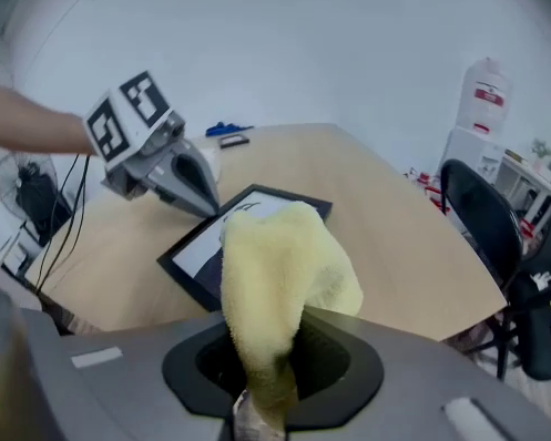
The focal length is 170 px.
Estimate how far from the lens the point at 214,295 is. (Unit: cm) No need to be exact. 14cm
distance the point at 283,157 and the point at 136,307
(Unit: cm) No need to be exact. 43cm
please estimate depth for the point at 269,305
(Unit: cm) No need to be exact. 8cm
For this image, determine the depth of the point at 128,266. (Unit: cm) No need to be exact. 19cm
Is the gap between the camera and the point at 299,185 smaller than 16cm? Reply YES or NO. NO
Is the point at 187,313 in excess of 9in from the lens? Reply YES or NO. NO
